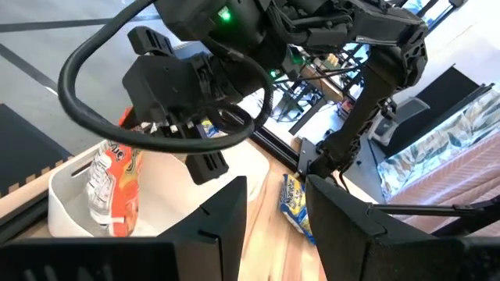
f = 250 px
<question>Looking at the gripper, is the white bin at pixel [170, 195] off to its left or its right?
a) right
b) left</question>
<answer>b</answer>
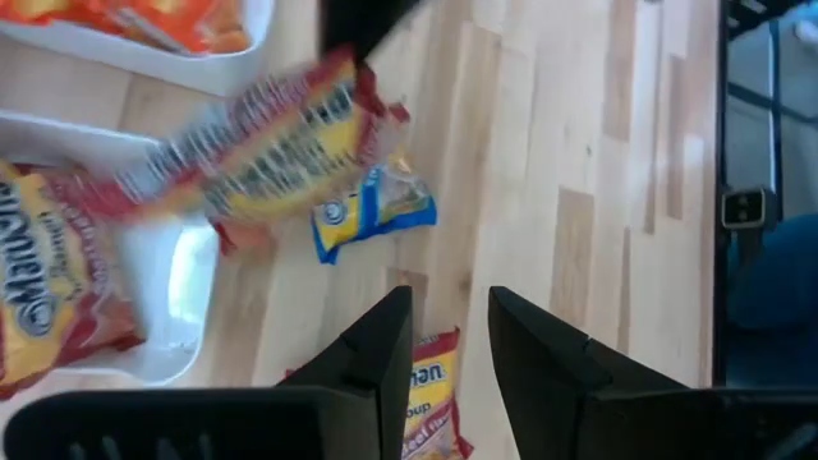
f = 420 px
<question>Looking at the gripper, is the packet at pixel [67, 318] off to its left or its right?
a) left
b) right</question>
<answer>a</answer>
